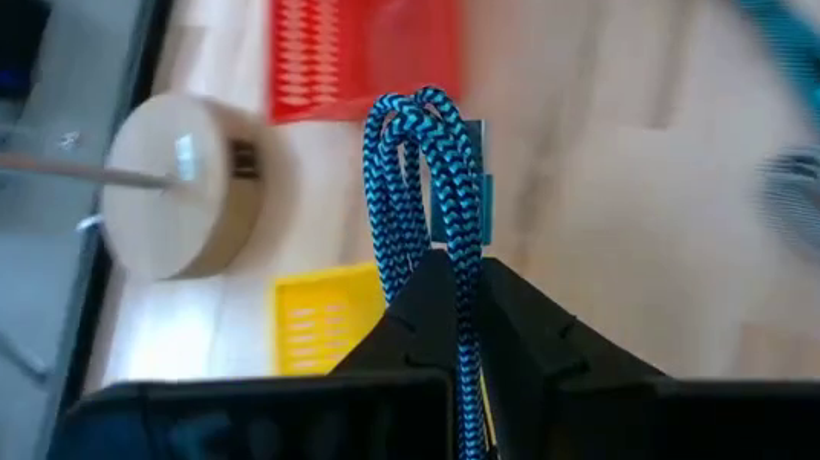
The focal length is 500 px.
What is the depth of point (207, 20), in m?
0.40
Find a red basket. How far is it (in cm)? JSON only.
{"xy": [363, 19], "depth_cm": 33.0}
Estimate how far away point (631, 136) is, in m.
0.25
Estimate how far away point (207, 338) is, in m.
0.36
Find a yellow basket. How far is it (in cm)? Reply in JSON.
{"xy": [328, 301], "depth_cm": 26.5}
